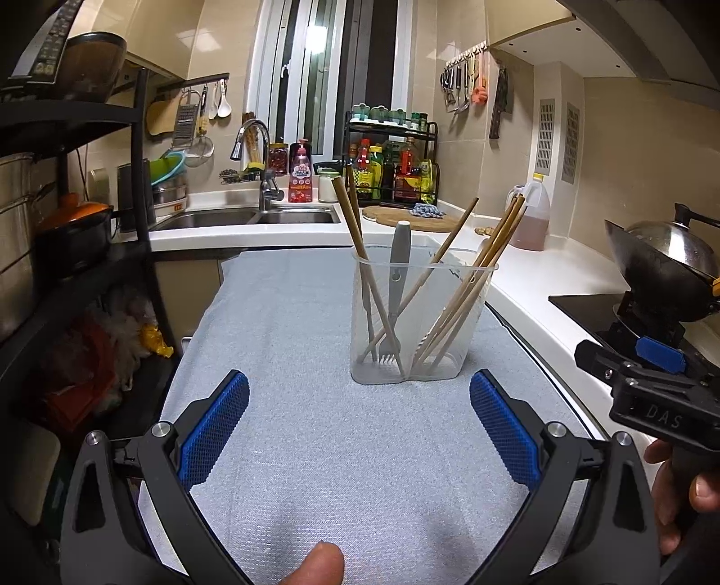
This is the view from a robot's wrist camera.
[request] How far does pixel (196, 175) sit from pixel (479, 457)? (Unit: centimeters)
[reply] About 139.7 centimeters, straight-line.
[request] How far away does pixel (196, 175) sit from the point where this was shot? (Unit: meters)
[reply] That's 1.041 meters.
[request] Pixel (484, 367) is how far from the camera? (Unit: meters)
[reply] Looks like 0.346 meters.
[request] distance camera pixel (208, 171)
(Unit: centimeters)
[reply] Somewhere near 105.0 centimeters.
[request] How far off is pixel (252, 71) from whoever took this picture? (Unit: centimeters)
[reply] I'd estimate 93.0 centimeters.
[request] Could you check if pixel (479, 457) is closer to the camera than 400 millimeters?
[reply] Yep.
